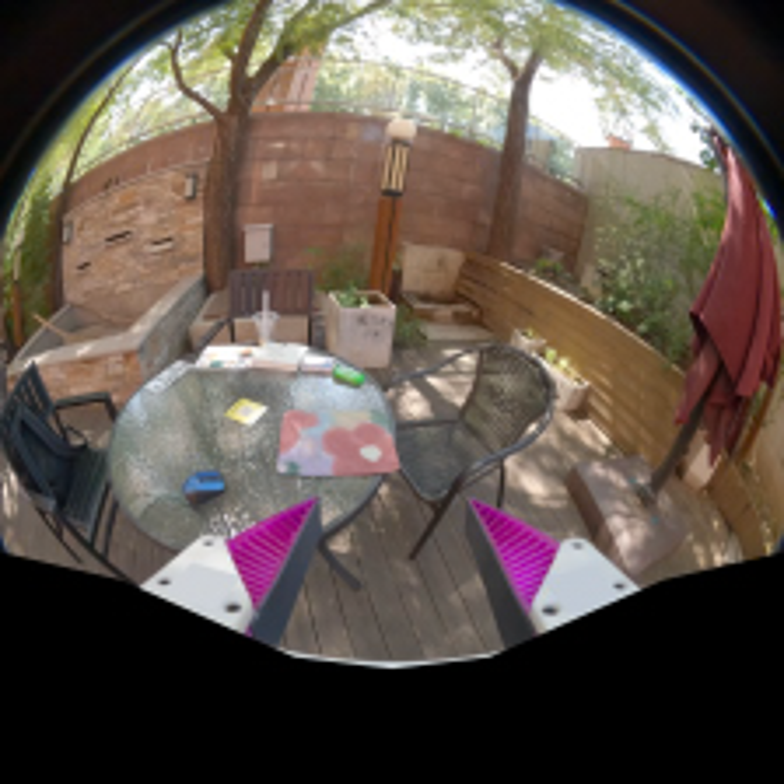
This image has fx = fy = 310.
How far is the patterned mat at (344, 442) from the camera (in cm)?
70.0
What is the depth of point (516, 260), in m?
4.185
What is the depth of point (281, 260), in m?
3.309
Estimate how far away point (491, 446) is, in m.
1.219
